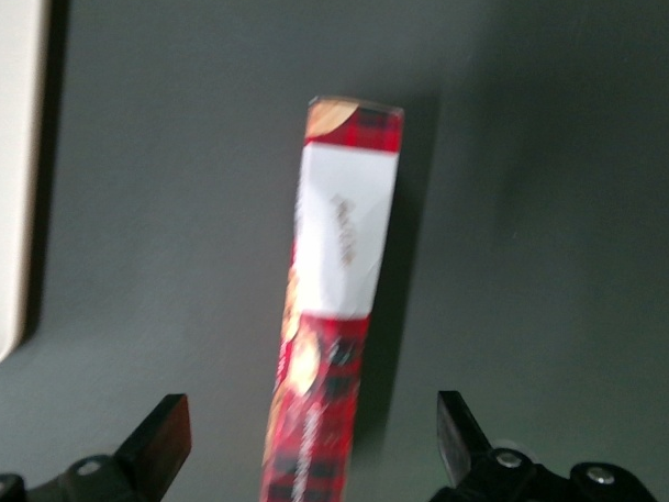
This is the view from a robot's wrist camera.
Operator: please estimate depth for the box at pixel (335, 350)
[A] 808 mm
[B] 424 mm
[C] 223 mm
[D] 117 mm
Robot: C
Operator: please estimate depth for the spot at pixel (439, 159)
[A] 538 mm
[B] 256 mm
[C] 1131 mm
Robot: B
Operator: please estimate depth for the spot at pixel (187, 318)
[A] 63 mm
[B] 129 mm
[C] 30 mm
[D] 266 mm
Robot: D
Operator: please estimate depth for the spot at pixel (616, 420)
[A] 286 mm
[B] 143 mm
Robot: A
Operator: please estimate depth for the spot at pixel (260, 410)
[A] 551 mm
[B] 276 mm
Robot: B
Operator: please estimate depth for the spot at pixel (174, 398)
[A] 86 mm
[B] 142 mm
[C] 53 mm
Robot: B
